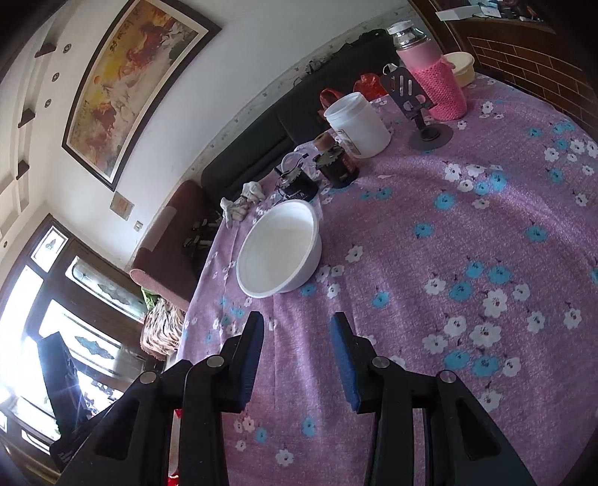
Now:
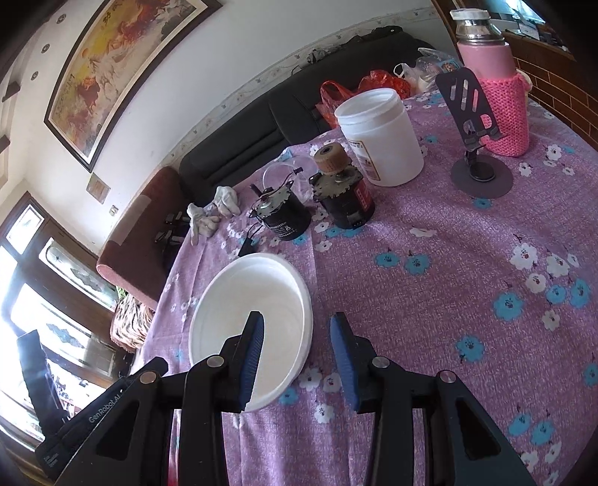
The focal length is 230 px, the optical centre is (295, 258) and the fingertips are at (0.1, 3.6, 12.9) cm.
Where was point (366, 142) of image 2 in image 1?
[345, 129]
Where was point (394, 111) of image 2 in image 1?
[360, 105]
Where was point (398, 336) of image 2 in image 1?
[375, 233]
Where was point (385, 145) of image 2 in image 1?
[358, 129]
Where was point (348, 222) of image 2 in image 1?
[341, 182]
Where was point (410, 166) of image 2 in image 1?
[380, 141]
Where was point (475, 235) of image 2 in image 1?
[420, 170]
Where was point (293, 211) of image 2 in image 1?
[305, 183]
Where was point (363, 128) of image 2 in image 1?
[342, 120]
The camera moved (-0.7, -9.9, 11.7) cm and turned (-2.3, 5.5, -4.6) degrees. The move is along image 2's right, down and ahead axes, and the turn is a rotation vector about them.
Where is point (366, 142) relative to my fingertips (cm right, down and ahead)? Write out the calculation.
Match in image 1: (345, 129)
Lens distortion: too large to triangulate
Depth by eye ≈ 22.1 cm
Right of the camera ≈ 7.8 cm
Down from the camera ≈ -12.7 cm
Offset = (right, down, depth) - fingertips = (7.8, -12.7, 22.1) - (0.1, 3.6, 12.9) = (7.7, -16.3, 9.2) cm
Between the fingers? no
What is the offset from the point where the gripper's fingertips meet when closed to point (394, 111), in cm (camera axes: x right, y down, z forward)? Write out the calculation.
Match in image 1: (360, 105)
Lens distortion: large, but it has little effect on this depth
With the camera's turn undone = (360, 105) rotated by (2.3, -5.5, 4.6) degrees = (350, 100)
Disparity in x = 350 - 394 = -44 px
Pixels from centre = 350 - 295 = 55 px
Depth = (focal length × move right - pixels from centre × move ahead) / disparity = (230 × (-0.7) - 55 × 11.7) / (-44) = (-161 - 643.5) / (-44) = -804.5 / (-44) = 18.3 cm
Right of the camera ≈ 10.1 cm
Down from the camera ≈ -15.0 cm
Offset = (right, down, depth) - fingertips = (10.1, -15.0, 18.3) - (0.1, 3.6, 12.9) = (10.0, -18.6, 5.4) cm
Between the fingers? no
